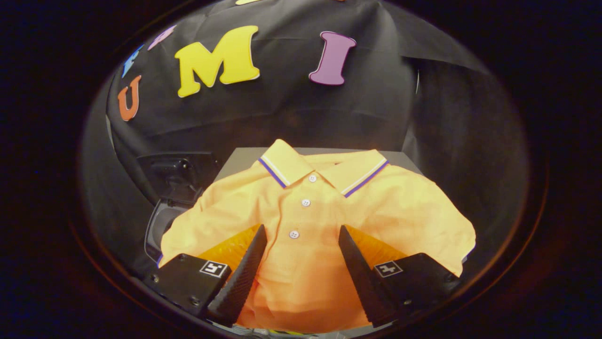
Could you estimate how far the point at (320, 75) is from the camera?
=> 44.3 centimeters
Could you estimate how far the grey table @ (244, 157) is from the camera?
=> 26.7 centimeters
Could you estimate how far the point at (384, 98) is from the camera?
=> 46.0 centimeters
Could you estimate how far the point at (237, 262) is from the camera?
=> 7.9 centimeters
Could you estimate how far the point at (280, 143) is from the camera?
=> 20.2 centimeters
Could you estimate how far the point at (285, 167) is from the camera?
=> 18.5 centimeters
